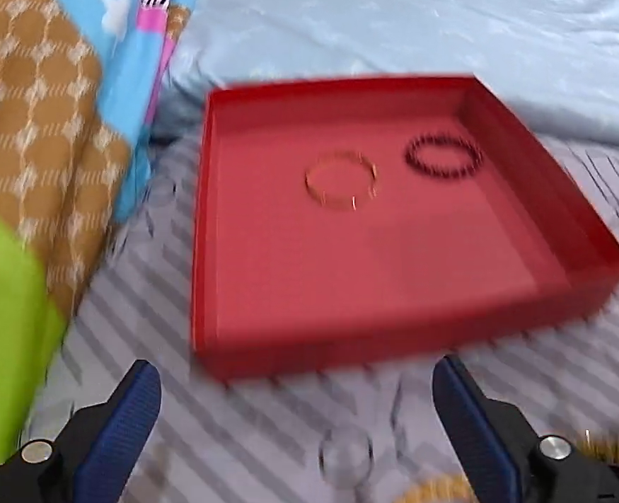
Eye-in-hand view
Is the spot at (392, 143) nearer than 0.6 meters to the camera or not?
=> yes
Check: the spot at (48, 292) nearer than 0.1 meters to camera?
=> no
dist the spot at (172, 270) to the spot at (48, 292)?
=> 0.082 meters
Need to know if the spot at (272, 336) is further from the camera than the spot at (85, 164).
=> no
